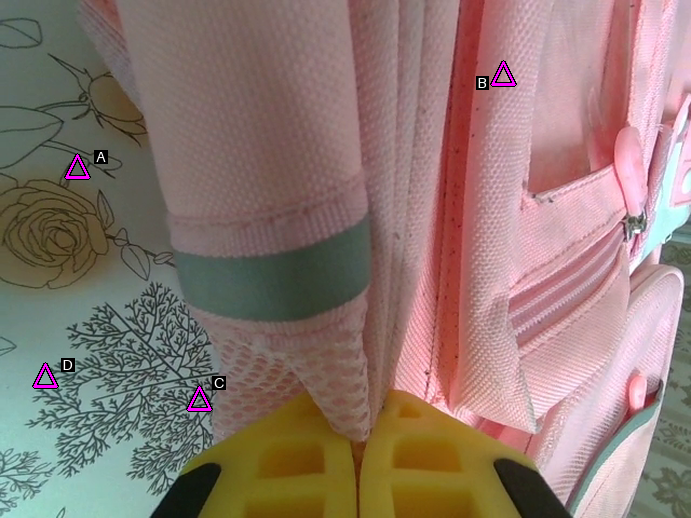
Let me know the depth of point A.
10.3 centimeters
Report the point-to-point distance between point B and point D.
13.3 centimeters
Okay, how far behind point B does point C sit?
5.6 centimeters
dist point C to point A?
8.4 centimeters
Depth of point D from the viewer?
10.8 centimeters
